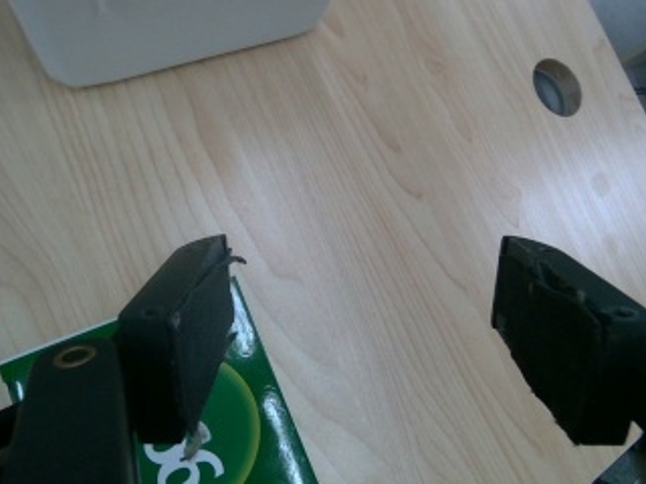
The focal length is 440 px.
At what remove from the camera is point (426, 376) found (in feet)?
0.836

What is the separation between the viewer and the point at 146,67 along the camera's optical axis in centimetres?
22.4

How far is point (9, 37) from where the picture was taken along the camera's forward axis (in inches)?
8.60

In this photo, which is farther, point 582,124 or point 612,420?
point 582,124

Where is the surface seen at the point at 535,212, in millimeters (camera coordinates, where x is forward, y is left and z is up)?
(306, -150, 21)

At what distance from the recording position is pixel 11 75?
8.47 inches

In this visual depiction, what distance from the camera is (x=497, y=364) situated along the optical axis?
0.891ft

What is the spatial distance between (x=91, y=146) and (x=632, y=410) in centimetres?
23.7

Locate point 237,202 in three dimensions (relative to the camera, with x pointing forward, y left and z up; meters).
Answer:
(0.239, 0.046, 0.021)

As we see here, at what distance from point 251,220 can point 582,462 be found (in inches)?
10.19

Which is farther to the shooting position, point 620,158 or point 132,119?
point 620,158

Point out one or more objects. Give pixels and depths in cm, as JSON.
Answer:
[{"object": "carton", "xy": [255, 424], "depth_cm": 14.9}]

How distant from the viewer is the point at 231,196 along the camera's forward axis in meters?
0.238

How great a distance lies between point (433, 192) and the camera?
28.1cm

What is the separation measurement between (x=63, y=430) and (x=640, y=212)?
0.406 metres

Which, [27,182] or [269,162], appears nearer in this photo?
[27,182]

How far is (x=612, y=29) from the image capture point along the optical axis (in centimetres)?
132.4

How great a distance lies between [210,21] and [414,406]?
0.753 feet
